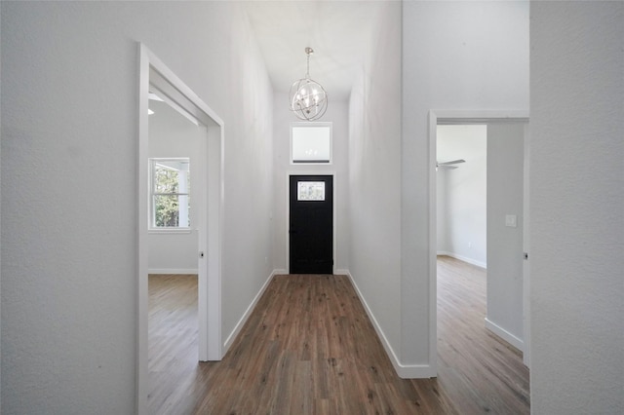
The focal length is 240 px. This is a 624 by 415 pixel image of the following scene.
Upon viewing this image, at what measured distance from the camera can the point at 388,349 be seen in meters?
2.14

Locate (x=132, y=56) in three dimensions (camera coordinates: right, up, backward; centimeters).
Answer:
(-80, 67, -105)

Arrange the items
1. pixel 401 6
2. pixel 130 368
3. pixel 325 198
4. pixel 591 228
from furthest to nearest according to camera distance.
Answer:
pixel 325 198 → pixel 401 6 → pixel 130 368 → pixel 591 228

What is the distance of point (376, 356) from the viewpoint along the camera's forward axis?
215 centimetres

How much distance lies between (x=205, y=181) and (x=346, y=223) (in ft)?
11.0

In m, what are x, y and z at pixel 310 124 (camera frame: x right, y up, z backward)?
(-0.03, 1.73, -4.95)

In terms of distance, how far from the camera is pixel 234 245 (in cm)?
247

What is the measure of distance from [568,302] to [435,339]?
1488mm

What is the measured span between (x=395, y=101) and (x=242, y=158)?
173 cm

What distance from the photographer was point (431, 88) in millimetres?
1881

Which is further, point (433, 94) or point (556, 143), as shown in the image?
point (433, 94)

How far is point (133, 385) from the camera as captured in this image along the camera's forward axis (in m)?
1.06

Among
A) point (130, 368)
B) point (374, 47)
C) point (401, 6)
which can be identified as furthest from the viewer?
point (374, 47)

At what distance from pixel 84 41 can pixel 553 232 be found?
5.36 ft

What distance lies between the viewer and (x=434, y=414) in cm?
154

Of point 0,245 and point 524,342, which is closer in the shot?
point 0,245

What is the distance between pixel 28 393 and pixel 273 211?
4.19 metres

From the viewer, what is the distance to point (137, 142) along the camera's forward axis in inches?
42.6

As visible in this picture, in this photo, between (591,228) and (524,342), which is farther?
(524,342)

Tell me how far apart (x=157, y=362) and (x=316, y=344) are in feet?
4.61

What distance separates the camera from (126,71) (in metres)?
1.03

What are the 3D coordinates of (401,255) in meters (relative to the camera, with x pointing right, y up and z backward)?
(0.71, -0.38, -1.88)

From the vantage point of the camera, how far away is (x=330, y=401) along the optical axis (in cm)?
163
